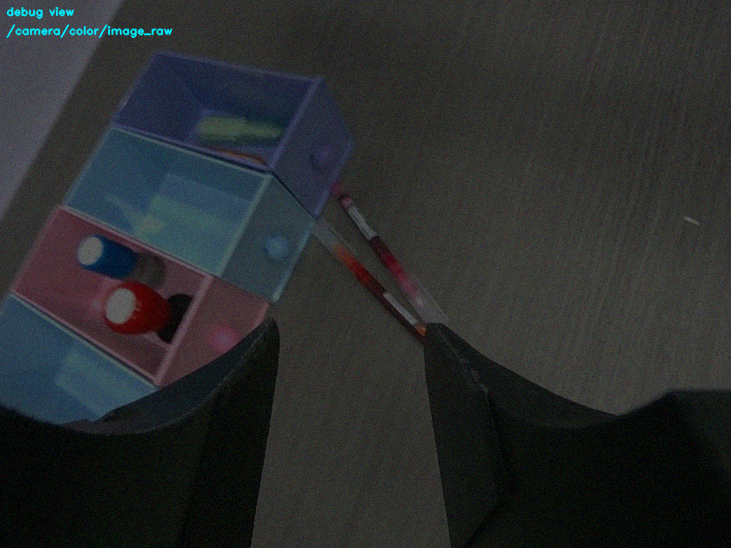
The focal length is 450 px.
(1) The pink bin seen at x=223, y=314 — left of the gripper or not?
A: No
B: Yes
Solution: B
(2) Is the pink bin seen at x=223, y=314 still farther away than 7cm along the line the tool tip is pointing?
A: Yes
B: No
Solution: A
